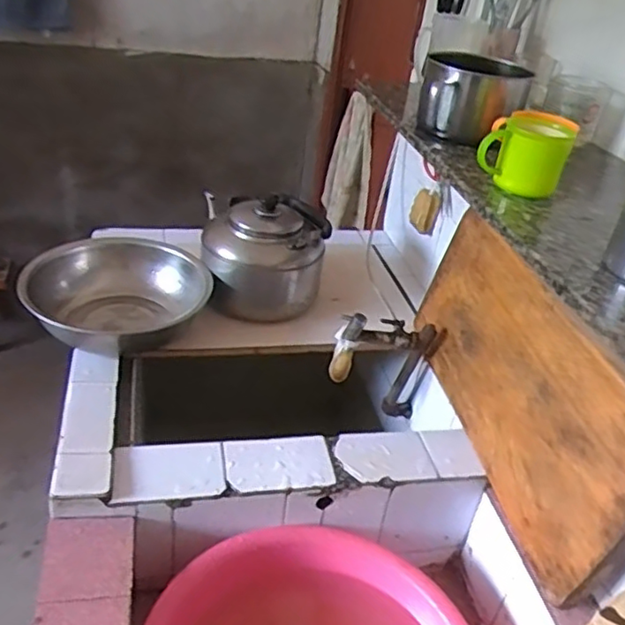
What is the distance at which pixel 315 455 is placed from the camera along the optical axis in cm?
93.0

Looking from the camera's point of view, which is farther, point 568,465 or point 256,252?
point 256,252

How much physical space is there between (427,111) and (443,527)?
0.619m

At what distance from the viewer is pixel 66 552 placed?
773mm

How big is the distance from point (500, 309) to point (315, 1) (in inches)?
67.15

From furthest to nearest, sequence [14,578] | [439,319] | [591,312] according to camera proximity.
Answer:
1. [14,578]
2. [439,319]
3. [591,312]

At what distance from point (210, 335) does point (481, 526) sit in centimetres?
55.6

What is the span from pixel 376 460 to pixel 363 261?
52.1 centimetres

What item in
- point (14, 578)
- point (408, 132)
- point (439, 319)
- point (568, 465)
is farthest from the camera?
point (14, 578)

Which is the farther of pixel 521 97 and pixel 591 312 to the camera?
pixel 521 97

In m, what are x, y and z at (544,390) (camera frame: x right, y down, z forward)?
(0.309, 0.104, 0.847)

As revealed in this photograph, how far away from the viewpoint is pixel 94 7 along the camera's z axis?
2250 millimetres

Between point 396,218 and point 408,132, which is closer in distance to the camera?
point 408,132

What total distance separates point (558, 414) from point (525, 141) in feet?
1.145

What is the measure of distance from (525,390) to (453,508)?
226 mm

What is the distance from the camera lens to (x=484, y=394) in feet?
3.151

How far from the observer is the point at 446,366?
108.2 cm

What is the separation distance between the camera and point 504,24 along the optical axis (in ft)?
3.473

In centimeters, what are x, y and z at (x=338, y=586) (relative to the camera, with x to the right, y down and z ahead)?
(3.7, 38.5, 89.3)

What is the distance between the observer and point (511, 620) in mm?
891

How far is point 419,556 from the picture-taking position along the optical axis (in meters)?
1.007

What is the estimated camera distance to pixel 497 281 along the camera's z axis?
97.4 cm

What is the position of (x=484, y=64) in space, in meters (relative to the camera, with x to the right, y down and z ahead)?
(0.241, -0.348, 0.890)
